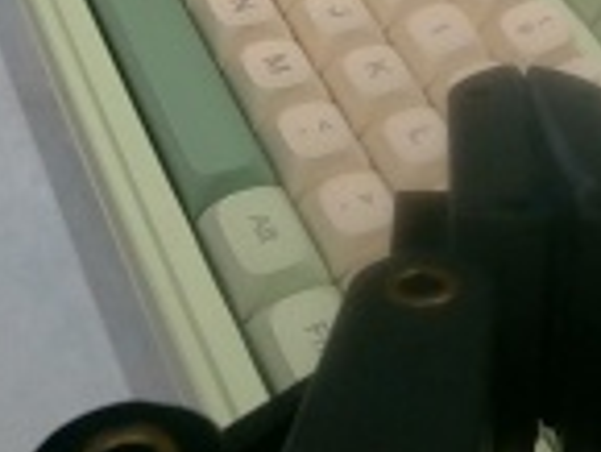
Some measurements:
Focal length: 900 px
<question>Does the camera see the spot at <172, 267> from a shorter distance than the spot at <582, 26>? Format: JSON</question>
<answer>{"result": true}</answer>
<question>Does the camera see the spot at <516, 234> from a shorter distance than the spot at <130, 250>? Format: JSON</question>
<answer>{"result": true}</answer>
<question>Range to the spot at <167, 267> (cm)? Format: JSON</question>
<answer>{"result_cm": 17.4}</answer>
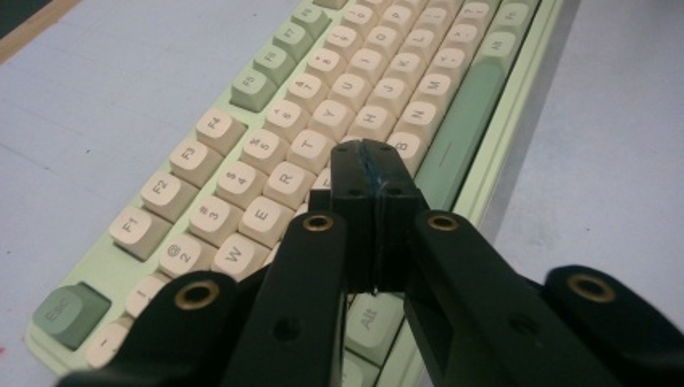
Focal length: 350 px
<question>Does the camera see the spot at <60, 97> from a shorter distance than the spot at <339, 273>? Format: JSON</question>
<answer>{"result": false}</answer>
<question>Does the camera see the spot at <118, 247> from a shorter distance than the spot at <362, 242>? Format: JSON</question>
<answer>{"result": false}</answer>
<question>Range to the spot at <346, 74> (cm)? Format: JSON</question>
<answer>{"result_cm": 17.3}</answer>
